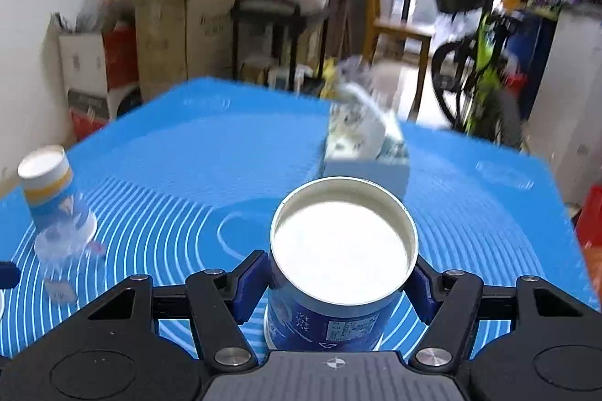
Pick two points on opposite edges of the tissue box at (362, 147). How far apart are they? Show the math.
True span: about 9.0 cm
Edge pixels: (326, 139), (408, 158)
Span in the image = sqrt((408 - 326)^2 + (158 - 139)^2) = 84 px
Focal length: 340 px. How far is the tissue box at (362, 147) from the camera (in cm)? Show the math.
Distance = focal length * true span / span in the image = 340 * 9.0 / 84 = 36.4 cm
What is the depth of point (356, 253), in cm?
11.5
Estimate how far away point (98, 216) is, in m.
0.289
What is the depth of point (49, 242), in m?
0.193
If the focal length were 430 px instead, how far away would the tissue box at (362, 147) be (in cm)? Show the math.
Distance = focal length * true span / span in the image = 430 * 9.0 / 84 = 46.1 cm
